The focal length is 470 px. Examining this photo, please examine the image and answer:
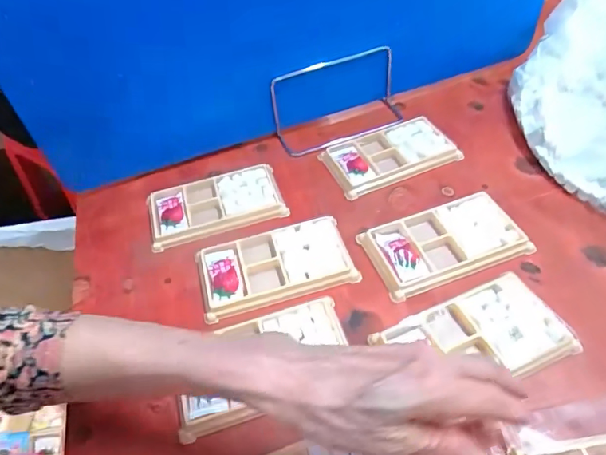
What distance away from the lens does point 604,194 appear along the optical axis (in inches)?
17.46

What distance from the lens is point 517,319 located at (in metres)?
0.36

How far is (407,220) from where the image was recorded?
0.45 meters

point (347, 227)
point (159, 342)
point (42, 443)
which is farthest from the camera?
point (42, 443)

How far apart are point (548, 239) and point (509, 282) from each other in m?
0.08

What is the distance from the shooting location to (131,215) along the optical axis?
49.8cm

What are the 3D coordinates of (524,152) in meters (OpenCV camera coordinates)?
(0.244, -0.083, 0.515)

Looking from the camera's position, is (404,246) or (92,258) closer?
(404,246)

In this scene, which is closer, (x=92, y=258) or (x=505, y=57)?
(x=92, y=258)

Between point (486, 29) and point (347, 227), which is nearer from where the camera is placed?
point (347, 227)

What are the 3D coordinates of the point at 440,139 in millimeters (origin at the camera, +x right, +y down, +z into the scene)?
(156, -100, 528)

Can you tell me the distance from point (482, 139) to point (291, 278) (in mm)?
292

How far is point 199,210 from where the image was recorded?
484 mm

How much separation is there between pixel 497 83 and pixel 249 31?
359 mm

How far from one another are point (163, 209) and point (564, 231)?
15.42 inches

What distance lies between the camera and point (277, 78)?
514 mm

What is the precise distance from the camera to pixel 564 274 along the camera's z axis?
0.40 metres

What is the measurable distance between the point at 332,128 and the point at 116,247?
0.927 ft

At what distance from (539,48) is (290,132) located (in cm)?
30.8

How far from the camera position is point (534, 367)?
34.4 centimetres

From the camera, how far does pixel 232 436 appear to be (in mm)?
335

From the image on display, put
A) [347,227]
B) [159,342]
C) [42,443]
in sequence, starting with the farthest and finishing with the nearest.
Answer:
[42,443] → [347,227] → [159,342]

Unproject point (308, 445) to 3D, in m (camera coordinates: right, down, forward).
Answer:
(0.003, 0.146, 0.313)
